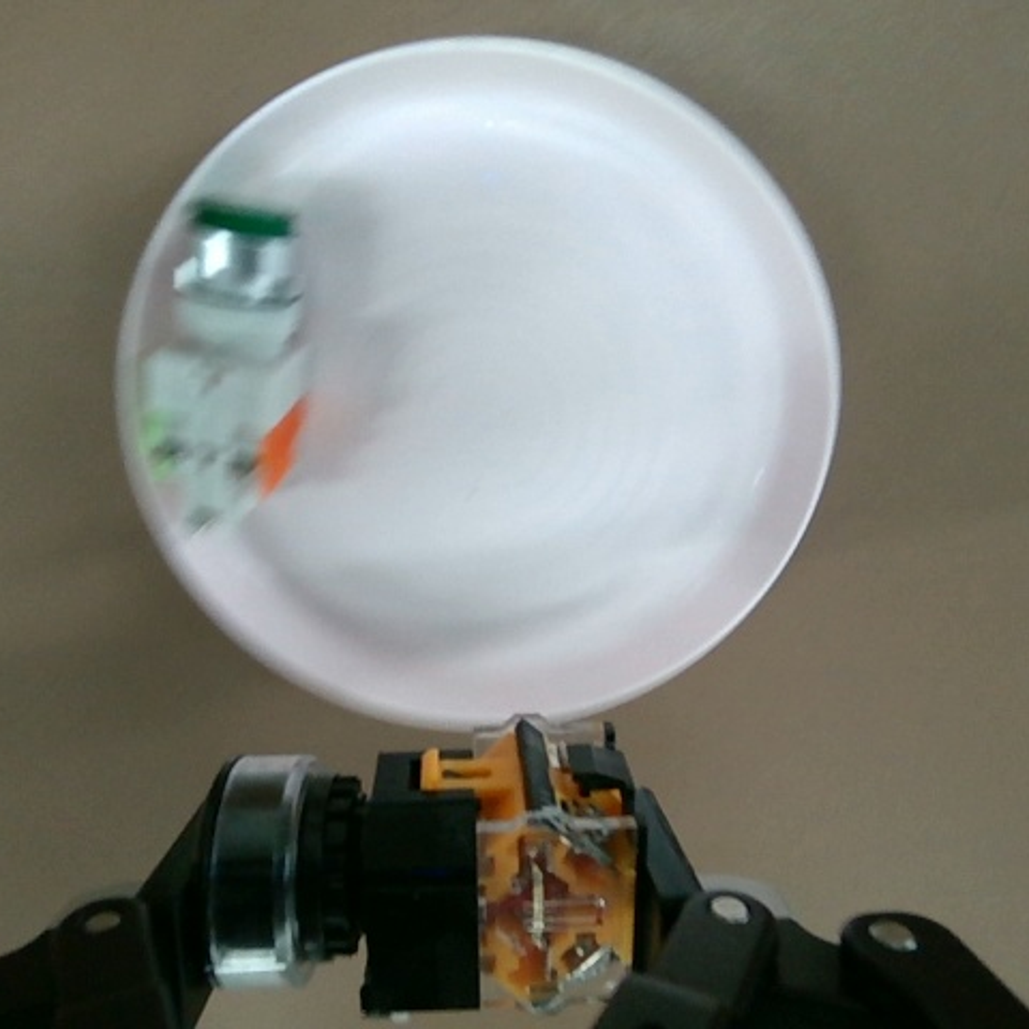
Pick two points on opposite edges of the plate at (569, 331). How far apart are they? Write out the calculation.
Physical size ≈ 18.5 cm
Edge pixels: (121, 416), (836, 346)
Size in the image = √((836 − 121)² + (416 − 346)²) = 718 px
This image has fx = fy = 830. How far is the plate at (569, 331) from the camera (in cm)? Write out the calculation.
Depth = focal length × physical size / size in the image = 830 × 18.5 / 718 = 21.4 cm
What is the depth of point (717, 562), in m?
0.243
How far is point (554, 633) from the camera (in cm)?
26.1
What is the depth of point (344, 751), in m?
0.287
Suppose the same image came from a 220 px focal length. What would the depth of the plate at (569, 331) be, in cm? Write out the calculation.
Depth = focal length × physical size / size in the image = 220 × 18.5 / 718 = 5.7 cm
